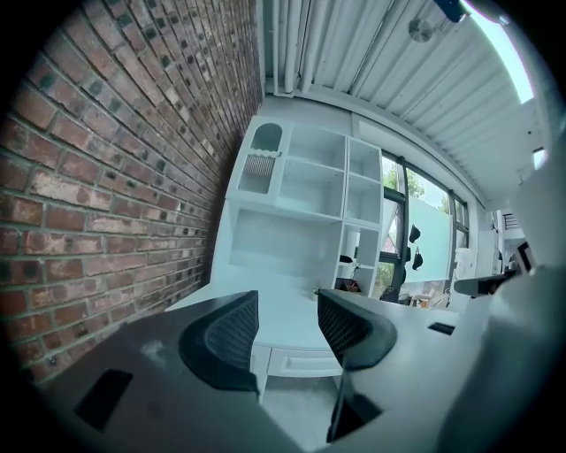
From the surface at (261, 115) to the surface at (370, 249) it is 62.2 inches.
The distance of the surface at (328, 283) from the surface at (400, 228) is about 57.6 inches.
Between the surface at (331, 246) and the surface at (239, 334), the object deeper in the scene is the surface at (331, 246).
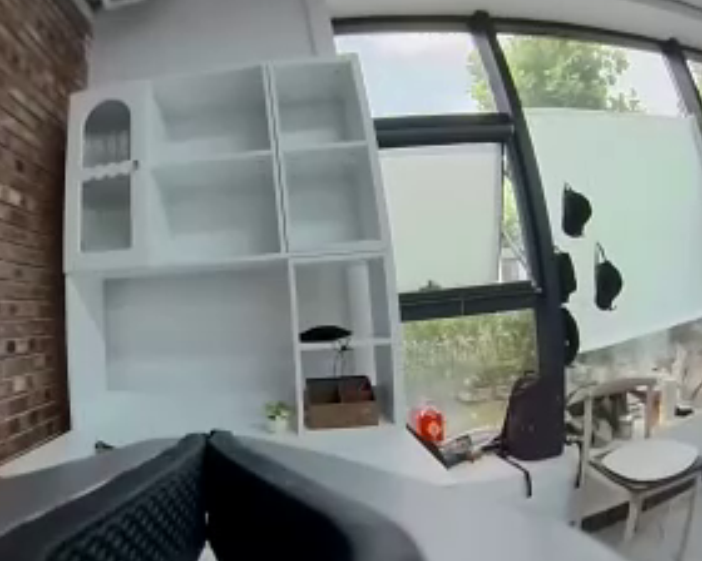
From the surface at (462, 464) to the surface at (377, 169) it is 50.0 inches.
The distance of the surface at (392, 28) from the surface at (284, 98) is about 40.4 inches.
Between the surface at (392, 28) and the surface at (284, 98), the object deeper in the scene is the surface at (392, 28).
